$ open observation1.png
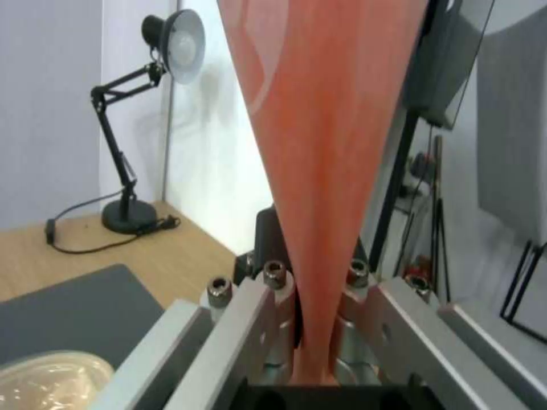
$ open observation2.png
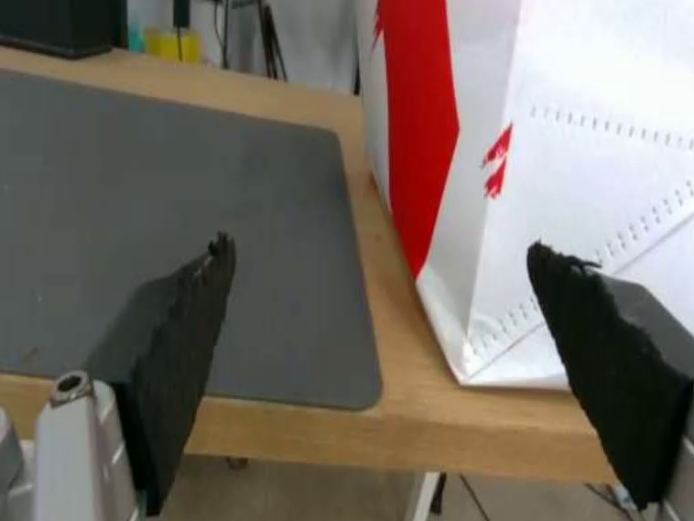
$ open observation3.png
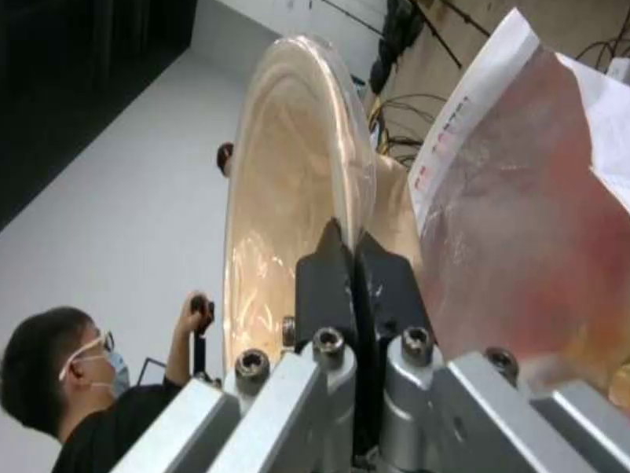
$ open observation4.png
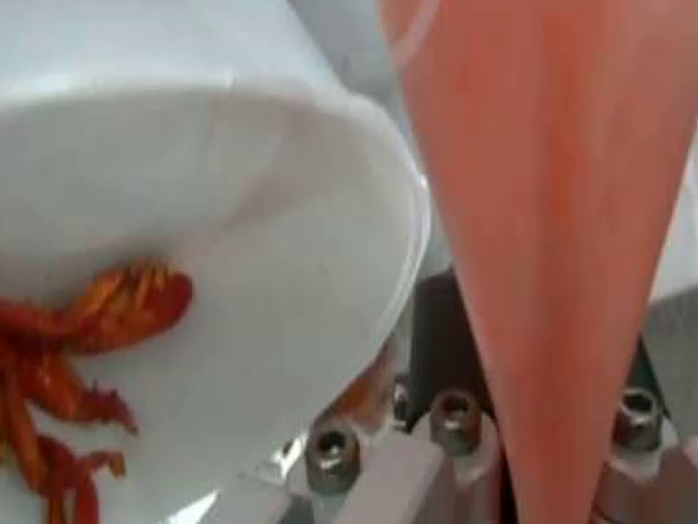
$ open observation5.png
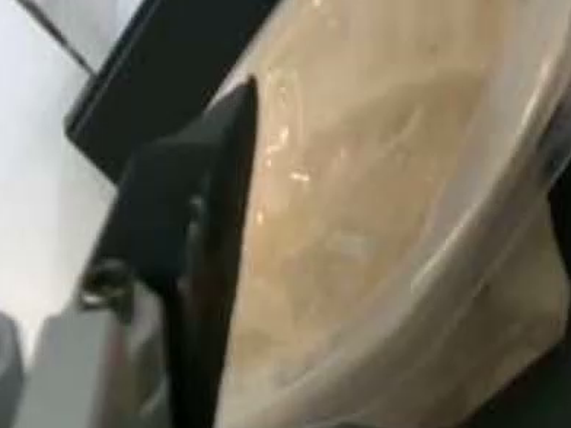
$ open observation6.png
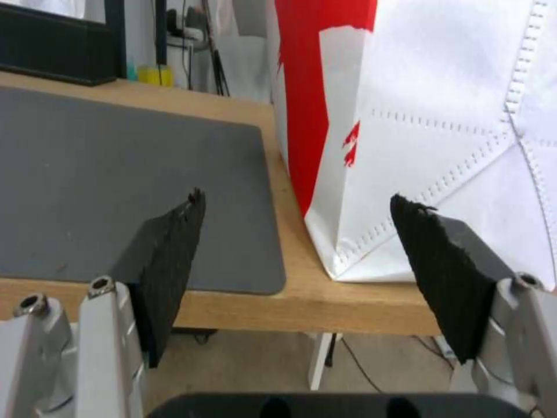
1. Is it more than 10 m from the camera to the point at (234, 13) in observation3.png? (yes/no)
no
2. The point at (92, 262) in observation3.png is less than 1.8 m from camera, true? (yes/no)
no
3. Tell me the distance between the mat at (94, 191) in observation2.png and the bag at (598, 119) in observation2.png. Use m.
about 0.291 m
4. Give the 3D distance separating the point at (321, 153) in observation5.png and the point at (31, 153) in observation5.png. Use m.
about 0.518 m
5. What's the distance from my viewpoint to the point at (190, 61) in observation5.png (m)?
about 0.526 m
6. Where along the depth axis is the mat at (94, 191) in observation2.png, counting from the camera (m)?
about 0.295 m
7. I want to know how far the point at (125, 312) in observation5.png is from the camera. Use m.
about 0.087 m
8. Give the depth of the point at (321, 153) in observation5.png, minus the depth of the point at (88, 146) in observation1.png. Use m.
-0.903 m
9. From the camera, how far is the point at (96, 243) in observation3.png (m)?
about 3.690 m
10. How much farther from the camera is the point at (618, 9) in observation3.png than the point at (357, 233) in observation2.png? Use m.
1.488 m
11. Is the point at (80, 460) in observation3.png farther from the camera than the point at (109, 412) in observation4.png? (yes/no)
yes
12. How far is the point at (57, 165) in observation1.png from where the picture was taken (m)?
about 1.032 m
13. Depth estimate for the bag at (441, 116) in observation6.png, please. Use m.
about 0.181 m
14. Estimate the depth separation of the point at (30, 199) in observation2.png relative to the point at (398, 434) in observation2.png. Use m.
about 0.091 m
